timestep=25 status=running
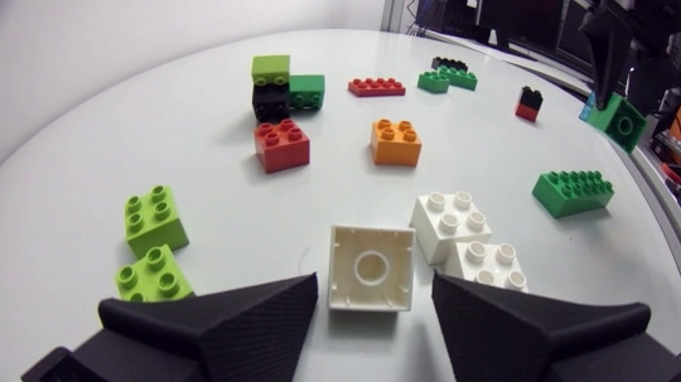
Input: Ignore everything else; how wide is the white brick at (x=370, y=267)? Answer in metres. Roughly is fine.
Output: around 0.03m
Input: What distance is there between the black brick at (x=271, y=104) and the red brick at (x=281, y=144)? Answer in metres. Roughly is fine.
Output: around 0.07m
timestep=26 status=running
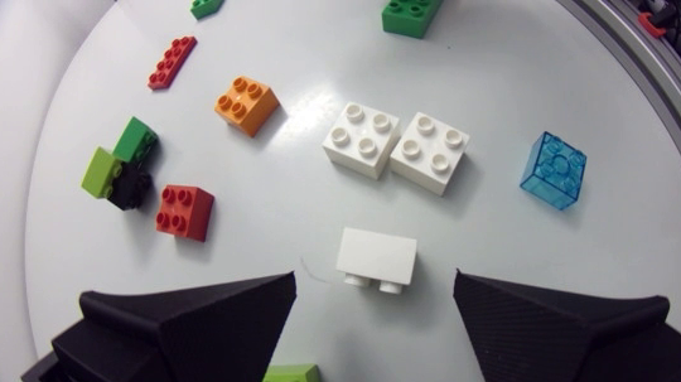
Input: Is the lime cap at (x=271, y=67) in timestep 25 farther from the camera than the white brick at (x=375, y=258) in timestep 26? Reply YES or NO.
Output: YES
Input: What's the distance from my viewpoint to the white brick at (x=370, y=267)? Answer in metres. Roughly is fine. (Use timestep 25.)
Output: around 0.11m
